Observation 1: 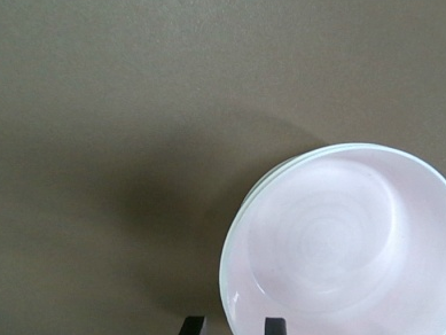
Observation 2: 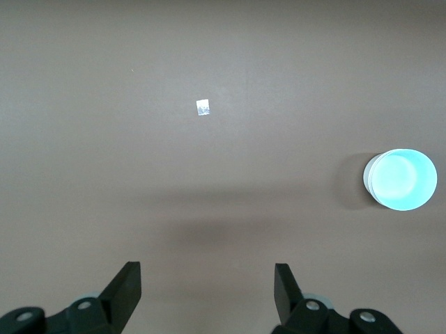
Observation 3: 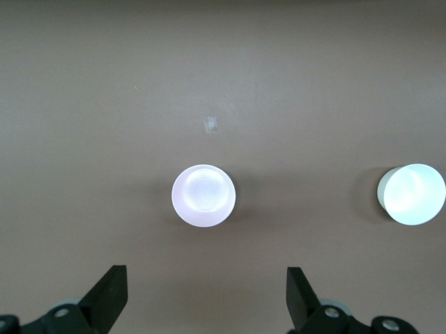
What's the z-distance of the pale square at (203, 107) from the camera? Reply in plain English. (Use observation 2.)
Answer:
From the lens, the pale square at (203, 107) is about 55.5 cm away.
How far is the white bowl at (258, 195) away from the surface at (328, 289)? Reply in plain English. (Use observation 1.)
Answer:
The surface at (328, 289) lies at a distance from the white bowl at (258, 195) of about 7.3 cm.
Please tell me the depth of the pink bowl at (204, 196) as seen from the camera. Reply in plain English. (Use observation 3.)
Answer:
The distance between the lens and the pink bowl at (204, 196) is 54.8 cm.
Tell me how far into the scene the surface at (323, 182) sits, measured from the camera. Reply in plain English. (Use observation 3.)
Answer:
Relative to the camera, the surface at (323, 182) sits at a depth of 54.5 cm.
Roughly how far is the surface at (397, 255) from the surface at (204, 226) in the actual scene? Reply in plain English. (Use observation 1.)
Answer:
The surface at (397, 255) and the surface at (204, 226) sit about 10.5 cm from each other.
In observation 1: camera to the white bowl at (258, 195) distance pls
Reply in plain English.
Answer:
The white bowl at (258, 195) has a depth from the camera of 21.0 cm.
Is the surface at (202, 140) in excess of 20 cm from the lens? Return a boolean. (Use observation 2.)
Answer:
True
